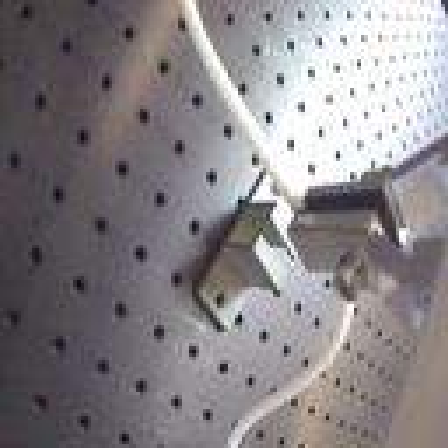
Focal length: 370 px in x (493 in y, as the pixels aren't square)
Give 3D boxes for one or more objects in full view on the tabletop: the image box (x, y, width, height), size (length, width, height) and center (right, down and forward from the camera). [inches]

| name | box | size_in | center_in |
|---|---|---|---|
| metal bracket | [200, 196, 94, 133] | [2.4, 1.7, 1.2] | [0.7, 0.8, 8.7] |

